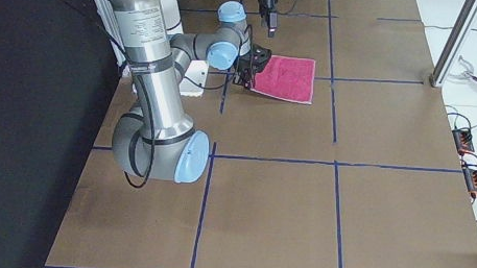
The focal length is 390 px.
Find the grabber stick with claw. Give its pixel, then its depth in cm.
(471, 75), 162.2 cm
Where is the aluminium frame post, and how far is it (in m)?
(470, 16), 1.191 m
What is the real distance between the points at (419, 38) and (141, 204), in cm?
129.8
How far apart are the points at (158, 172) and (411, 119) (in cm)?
92.3
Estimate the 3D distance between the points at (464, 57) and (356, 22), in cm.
50.5
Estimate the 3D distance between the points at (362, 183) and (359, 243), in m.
0.204
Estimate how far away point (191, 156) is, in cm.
80.9
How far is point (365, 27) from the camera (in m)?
1.649
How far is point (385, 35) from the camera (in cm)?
162.4
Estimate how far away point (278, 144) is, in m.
1.283
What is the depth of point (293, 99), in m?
1.397
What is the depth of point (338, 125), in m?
1.334
